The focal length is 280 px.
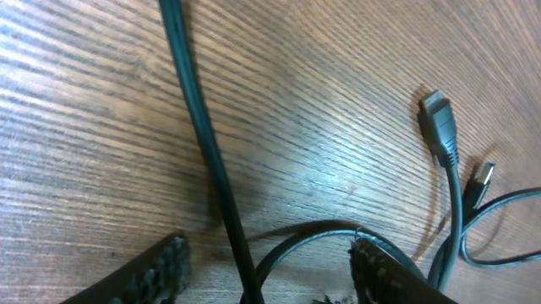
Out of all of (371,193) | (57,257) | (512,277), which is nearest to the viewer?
(57,257)

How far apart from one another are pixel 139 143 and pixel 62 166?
0.067 feet

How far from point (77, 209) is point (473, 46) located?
7.63 inches

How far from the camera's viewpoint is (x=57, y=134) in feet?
0.239

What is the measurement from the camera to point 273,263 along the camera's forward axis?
0.117 m

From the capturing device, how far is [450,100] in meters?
0.150

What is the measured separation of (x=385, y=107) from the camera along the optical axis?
127mm

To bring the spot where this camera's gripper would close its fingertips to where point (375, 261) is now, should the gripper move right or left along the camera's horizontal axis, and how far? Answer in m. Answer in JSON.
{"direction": "right", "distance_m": 0.030}

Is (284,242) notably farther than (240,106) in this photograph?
Yes

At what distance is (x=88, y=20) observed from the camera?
0.227 feet

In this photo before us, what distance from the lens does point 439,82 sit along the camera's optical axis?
0.141 metres

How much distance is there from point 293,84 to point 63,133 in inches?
2.88

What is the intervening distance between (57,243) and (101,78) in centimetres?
5.0

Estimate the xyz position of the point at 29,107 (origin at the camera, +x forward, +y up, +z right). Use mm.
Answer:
(69, 11, -61)

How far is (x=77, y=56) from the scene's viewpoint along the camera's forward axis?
0.231 ft

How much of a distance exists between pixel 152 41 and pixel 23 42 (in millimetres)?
29

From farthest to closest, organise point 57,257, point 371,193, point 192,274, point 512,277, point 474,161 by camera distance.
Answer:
1. point 512,277
2. point 474,161
3. point 371,193
4. point 192,274
5. point 57,257

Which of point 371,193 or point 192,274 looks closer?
point 192,274

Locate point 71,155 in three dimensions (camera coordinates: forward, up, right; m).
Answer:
(0.075, -0.001, -0.055)

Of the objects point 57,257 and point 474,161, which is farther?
point 474,161

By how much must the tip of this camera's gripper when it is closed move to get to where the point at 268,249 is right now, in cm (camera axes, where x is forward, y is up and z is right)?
(2.2, -0.8, 0.0)

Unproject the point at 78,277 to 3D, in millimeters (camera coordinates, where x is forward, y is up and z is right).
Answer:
(85, -39, -60)

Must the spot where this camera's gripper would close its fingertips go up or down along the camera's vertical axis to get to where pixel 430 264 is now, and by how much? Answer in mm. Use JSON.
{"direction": "down", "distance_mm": 45}

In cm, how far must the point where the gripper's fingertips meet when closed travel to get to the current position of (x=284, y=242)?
2.7

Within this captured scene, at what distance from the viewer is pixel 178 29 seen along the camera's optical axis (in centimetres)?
7.9

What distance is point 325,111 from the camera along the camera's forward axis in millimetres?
112
